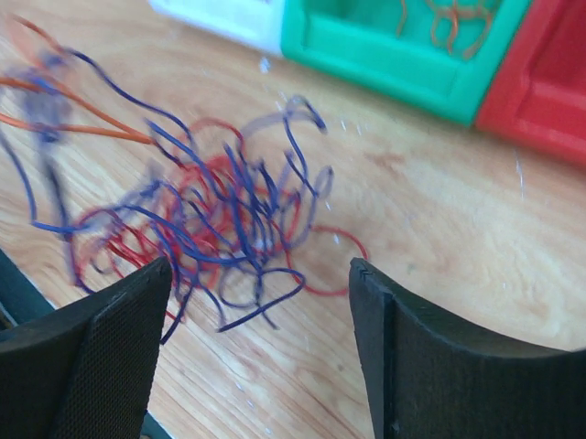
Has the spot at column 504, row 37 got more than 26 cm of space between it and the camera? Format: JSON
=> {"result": false}
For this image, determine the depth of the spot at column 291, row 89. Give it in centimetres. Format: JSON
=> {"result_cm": 26.9}
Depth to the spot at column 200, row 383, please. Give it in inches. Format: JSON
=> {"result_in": 8.8}
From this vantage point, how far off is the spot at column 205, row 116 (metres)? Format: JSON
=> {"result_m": 0.280}
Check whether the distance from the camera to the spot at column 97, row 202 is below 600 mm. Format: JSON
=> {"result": true}
